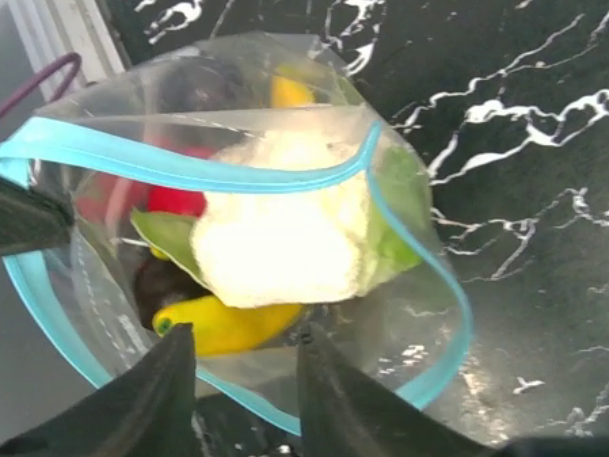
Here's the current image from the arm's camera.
distance from the surface at (87, 315) to the surface at (499, 63) is roughly 275 mm
The camera sees the surface at (499, 63) at a depth of 357 mm.
The picture puts the surface at (498, 99) at a depth of 357 mm.
In the depth comparison of the surface at (482, 324) and the surface at (87, 315), the closer one is the surface at (87, 315).
Between the surface at (605, 57) and the surface at (388, 396), the more distant from the lens is the surface at (605, 57).
From where the picture was taken, the surface at (445, 141) is about 368 mm away.
As the crow flies, the surface at (445, 141) to the surface at (498, 99) is 37 mm.
The actual distance between the surface at (388, 396) and the surface at (482, 324) is close to 276 mm.
